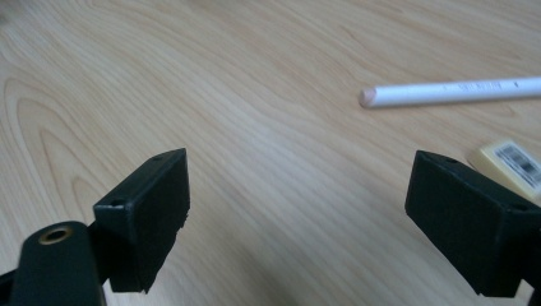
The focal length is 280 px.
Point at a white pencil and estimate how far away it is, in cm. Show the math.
Pixel: (453, 92)
Opposite edges: (449, 81), (450, 102)
Size in pixels = sqrt((450 - 449)^2 + (102 - 81)^2) = 21 px
Real size ≈ 1.3 cm
Depth = focal length * real size / size in pixels = 280 * 1.3 / 21 = 17.3 cm
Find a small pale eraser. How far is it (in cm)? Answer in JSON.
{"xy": [514, 161], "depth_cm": 14.4}
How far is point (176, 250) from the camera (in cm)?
13.2
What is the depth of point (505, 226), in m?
0.061
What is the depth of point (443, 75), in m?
0.200
